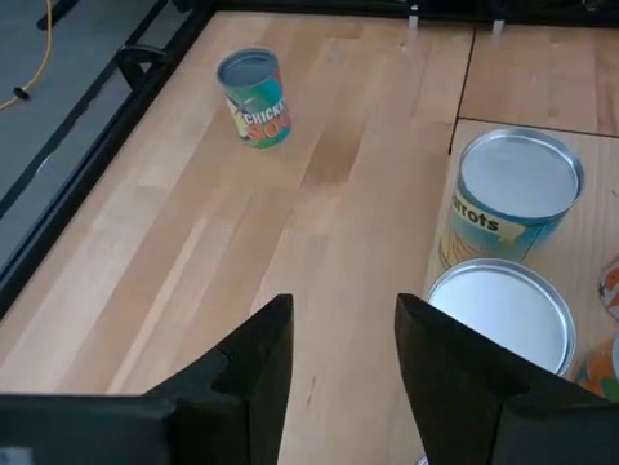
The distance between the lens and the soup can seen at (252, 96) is 423 millimetres.
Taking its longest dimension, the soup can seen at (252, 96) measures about 106 millimetres.
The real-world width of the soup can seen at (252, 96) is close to 60 millimetres.
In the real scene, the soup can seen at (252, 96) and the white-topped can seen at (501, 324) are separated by 325 millimetres, point to point.
